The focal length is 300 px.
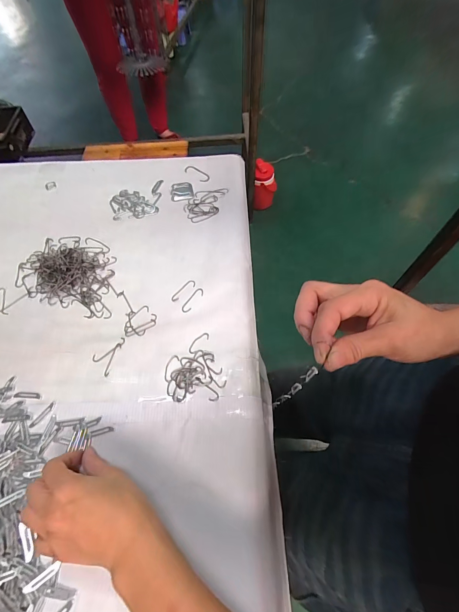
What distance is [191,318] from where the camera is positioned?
1.317 feet

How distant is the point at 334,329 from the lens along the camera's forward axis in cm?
22.3

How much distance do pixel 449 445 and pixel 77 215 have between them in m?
0.57

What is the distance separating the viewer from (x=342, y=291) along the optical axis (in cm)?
25.3

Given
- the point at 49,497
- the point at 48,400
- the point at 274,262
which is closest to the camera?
the point at 49,497

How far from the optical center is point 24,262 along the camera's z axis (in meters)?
0.43

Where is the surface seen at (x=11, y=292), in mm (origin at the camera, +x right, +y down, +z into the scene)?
(-300, -19, 417)

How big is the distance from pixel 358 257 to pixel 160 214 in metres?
1.31

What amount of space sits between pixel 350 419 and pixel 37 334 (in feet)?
1.42

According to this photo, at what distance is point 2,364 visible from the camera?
372 mm

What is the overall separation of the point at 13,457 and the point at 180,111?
6.138 feet

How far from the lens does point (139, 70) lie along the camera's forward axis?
95.7cm

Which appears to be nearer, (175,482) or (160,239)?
(175,482)

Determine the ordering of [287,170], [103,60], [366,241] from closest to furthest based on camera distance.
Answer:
[103,60] → [366,241] → [287,170]

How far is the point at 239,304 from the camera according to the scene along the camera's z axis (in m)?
0.41

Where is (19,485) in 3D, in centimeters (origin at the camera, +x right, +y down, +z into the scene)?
(-21.5, 18.4, 31.0)

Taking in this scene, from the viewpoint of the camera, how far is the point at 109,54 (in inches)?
38.90

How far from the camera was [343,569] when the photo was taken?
32.5cm

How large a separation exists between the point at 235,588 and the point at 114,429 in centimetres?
18.8

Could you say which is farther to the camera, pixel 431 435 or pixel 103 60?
pixel 103 60

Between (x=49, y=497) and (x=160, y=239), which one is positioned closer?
(x=49, y=497)

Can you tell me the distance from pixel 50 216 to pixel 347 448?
0.54 metres

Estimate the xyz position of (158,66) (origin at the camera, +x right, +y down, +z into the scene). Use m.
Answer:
(-0.239, -0.808, 1.021)
